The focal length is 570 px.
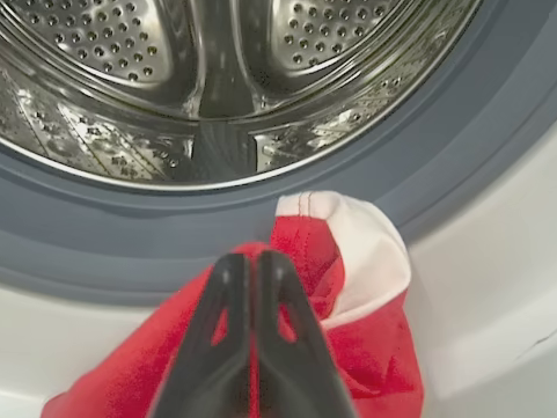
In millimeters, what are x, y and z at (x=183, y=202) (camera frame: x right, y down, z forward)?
(-47, -3, 281)

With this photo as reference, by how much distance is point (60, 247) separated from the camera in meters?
0.239

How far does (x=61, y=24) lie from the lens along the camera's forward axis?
0.511m

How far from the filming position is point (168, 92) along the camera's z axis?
55.2 centimetres

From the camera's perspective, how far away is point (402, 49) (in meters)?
0.513

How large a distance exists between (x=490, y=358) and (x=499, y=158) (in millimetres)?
99

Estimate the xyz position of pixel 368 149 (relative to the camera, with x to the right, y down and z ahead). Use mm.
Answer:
(40, -26, 248)

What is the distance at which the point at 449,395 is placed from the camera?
26.8 centimetres

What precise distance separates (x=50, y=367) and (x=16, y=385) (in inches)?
0.82

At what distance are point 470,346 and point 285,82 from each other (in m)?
0.349

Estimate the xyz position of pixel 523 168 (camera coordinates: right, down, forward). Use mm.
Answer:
(94, -15, 219)

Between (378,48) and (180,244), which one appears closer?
(180,244)

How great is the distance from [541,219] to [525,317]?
48mm

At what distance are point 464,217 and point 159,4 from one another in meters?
0.381

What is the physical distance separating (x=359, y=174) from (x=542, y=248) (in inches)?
3.16

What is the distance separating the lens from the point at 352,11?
521mm

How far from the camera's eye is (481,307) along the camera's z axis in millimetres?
255

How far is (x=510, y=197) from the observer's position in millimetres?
226

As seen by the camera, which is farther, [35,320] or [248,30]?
[248,30]

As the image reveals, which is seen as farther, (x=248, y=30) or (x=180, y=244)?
(x=248, y=30)

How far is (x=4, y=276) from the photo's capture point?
0.776 feet
